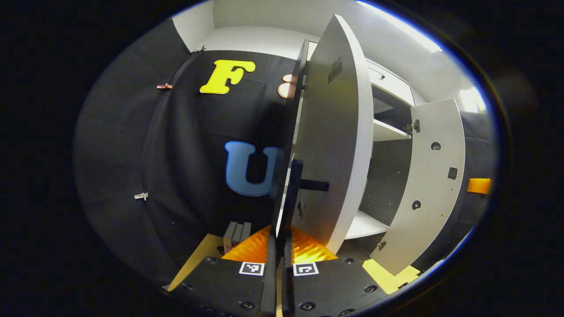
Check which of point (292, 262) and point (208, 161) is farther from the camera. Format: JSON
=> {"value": "point (208, 161)"}
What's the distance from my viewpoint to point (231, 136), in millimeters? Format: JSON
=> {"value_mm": 623}
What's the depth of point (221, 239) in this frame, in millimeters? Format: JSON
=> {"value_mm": 627}
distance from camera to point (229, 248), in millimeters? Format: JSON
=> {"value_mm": 389}
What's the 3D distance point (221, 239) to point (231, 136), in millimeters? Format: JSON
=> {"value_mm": 636}
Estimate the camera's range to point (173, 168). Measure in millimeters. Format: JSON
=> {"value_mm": 541}
